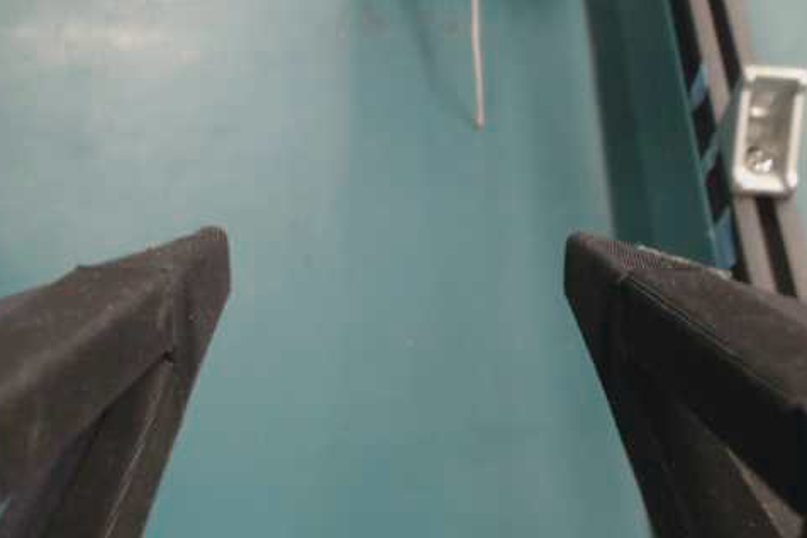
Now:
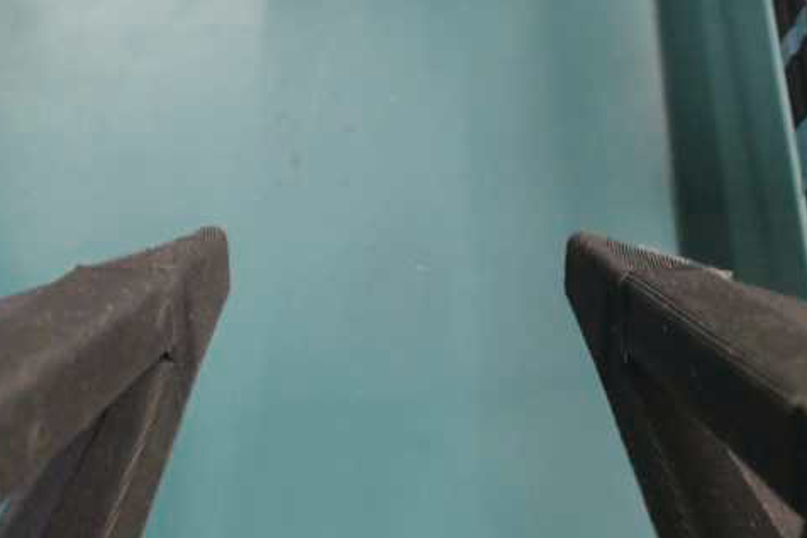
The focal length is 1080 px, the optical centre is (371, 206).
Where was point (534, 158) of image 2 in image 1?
[504, 258]
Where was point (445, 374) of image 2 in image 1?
[432, 428]
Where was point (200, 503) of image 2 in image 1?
[230, 532]
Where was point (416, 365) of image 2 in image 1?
[408, 421]
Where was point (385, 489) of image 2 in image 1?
[384, 520]
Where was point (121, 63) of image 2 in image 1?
[163, 185]
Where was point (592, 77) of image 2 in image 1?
[550, 194]
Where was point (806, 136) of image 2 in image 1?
[721, 232]
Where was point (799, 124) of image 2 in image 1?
[716, 224]
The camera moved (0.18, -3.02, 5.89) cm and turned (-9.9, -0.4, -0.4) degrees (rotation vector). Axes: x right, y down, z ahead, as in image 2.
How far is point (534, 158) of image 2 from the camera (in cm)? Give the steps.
In image 1: (504, 258)
Lens distortion: small
With the camera's turn undone = (504, 258) rotated by (9.9, 0.4, 0.4) degrees = (513, 72)
Shift in y = 72 - 158 = -86 px
Pixels from centre = 72 - 206 = -134 px
Depth = (focal length * move down - pixels from centre * move ahead) / shift = (1080 * (-3.02) - (-134) * 5.89) / (-86) = (-3261.6 - (-789.26)) / (-86) = -2472.34 / (-86) = 28.7 cm
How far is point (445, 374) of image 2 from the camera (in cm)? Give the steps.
In image 1: (432, 428)
Lens distortion: small
With the camera's turn undone = (432, 428) rotated by (9.9, 0.4, 0.4) degrees = (437, 239)
Shift in y = 239 - 374 = -135 px
Pixels from centre = 239 - 206 = 33 px
Depth = (focal length * move down - pixels from centre * move ahead) / shift = (1080 * (-3.02) - 33 * 5.89) / (-135) = (-3261.6 - 194.37) / (-135) = -3455.97 / (-135) = 25.6 cm
